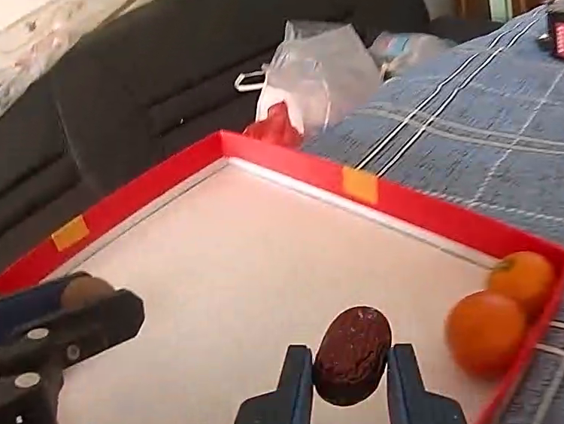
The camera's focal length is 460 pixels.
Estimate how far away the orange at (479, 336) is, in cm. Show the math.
True size: about 3.1 cm
Edge pixels: (459, 365), (509, 298)
Size in pixels = sqrt((509 - 459)^2 + (365 - 298)^2) = 84 px
Depth = focal length * true size / size in pixels = 460 * 3.1 / 84 = 17.0 cm
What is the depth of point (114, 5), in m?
1.00
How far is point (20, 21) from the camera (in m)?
0.87
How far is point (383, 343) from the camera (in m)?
0.12
